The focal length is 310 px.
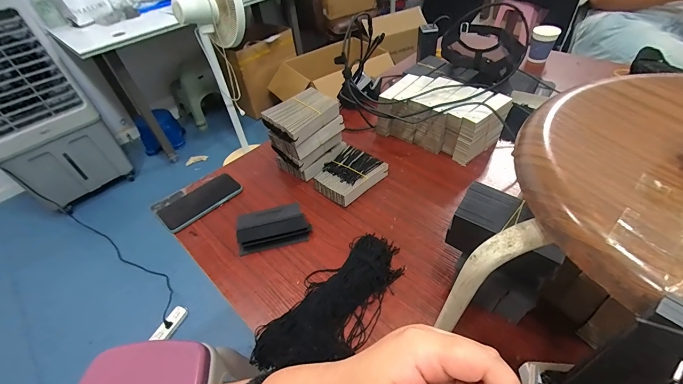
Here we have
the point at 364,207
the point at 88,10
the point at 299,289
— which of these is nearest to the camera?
the point at 299,289

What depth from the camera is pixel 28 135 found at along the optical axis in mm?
1564

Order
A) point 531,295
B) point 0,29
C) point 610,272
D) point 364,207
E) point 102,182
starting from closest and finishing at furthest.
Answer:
1. point 610,272
2. point 531,295
3. point 364,207
4. point 0,29
5. point 102,182

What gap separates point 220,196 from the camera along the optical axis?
2.132 ft

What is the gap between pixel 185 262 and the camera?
4.954ft

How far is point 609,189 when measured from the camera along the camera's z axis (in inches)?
8.20

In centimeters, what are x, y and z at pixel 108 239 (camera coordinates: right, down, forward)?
(-136.2, 27.9, 182.2)

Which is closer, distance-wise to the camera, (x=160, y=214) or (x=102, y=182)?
(x=160, y=214)

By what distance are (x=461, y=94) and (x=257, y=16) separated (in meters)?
2.183

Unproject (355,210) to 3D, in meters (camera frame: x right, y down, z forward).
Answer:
(0.027, 0.036, 0.614)

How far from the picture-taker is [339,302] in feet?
1.488

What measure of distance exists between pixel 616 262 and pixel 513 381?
0.288 ft

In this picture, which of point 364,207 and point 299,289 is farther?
point 364,207

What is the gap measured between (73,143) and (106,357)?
1.471m

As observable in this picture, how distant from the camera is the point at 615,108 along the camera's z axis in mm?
266

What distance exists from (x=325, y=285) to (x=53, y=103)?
1956mm

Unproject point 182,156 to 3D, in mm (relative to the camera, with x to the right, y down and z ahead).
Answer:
(-1062, -240, 2078)

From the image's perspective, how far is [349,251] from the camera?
1.759 ft

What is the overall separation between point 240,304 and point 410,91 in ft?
1.848

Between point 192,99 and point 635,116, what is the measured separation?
2.332 m

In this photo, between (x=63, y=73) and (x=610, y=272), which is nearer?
(x=610, y=272)

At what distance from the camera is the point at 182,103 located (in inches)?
83.77

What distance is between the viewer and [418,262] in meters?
0.517
